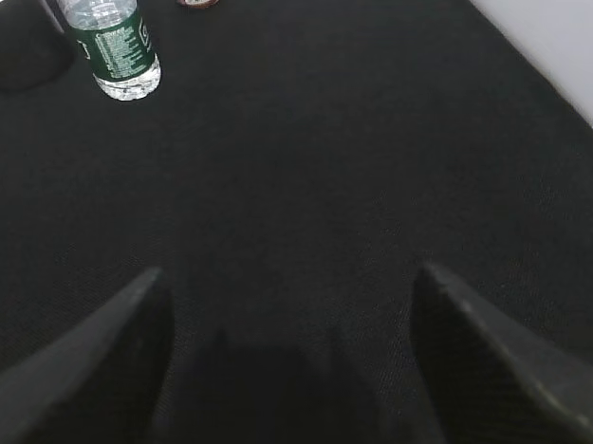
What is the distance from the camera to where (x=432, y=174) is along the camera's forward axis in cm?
32.2

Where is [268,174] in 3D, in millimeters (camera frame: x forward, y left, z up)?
(331, 20, 34)

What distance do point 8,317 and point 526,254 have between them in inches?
12.18

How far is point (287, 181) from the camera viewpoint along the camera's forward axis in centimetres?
32.5

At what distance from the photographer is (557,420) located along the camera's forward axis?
0.061 meters

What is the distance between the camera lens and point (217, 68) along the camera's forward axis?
1.335 ft

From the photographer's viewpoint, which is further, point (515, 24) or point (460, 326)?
point (515, 24)

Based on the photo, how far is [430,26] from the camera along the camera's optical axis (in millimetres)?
429

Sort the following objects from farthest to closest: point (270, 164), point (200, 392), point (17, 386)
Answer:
point (270, 164)
point (200, 392)
point (17, 386)

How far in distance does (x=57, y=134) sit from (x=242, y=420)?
0.268 metres

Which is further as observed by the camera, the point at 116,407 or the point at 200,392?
the point at 200,392

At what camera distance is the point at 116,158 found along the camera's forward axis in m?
0.348

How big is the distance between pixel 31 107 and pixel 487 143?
366mm

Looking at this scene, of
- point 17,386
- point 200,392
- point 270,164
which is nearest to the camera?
point 17,386

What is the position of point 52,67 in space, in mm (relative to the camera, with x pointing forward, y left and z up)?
(415, 218, 138)

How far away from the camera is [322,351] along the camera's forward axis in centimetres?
25.5

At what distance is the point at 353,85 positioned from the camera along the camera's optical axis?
0.384m

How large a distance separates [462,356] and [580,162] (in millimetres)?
291

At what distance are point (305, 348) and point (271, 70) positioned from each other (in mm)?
250

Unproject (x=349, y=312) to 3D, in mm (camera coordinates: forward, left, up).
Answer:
(267, -30, -51)

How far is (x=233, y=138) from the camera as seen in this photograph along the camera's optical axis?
0.355 m

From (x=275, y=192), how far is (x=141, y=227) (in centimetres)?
9.2
